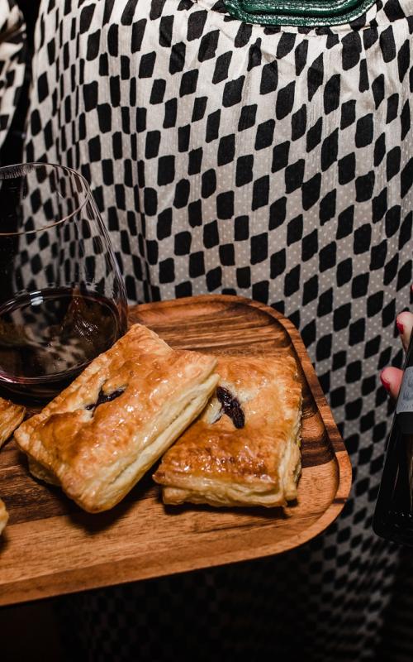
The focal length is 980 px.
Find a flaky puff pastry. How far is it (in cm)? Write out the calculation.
Location: (117, 419)
Opposite edges: (43, 478), (197, 352)
Size in the image = √((197 − 43)² + (478 − 352)²) = 199 px
True size ≈ 11.0 cm
Distance from the camera = focal length × true size / size in the image = 980 × 11.0 / 199 = 54.2 cm
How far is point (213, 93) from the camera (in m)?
0.695
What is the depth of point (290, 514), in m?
0.528
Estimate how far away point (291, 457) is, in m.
0.543
